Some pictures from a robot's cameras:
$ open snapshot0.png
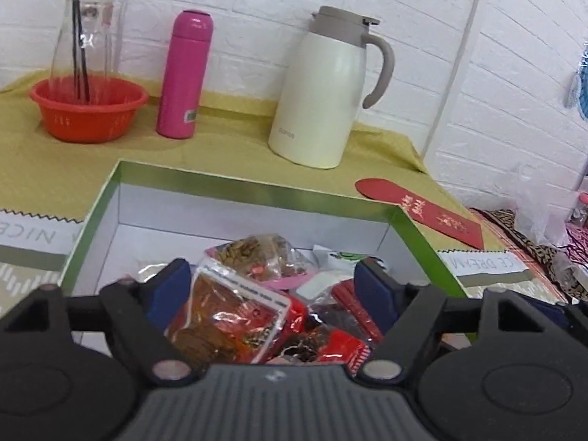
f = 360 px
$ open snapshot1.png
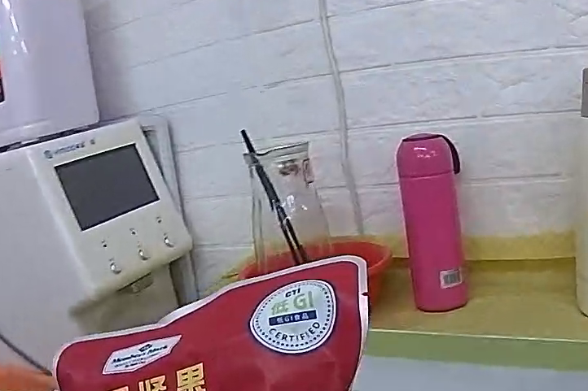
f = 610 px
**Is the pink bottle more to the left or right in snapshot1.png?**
right

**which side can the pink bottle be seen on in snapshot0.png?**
left

